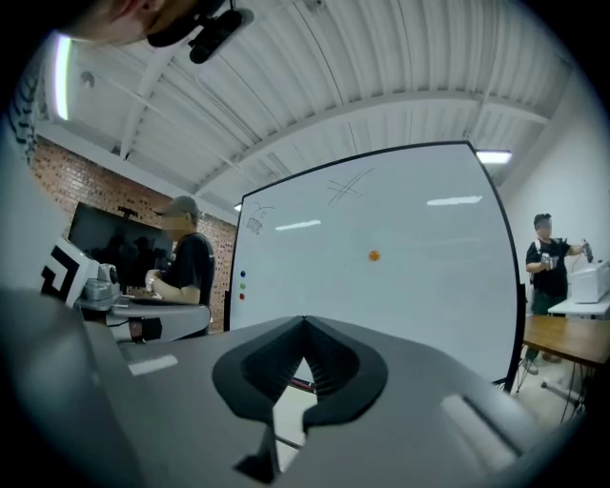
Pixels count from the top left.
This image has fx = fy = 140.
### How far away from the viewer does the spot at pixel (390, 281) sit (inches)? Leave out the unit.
15.3

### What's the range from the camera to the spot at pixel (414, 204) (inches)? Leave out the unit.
16.1

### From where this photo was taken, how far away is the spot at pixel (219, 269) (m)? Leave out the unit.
2.619

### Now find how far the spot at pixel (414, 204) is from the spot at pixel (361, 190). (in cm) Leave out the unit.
19.5

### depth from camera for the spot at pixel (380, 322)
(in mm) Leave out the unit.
369

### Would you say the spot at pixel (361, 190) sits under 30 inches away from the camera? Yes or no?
yes

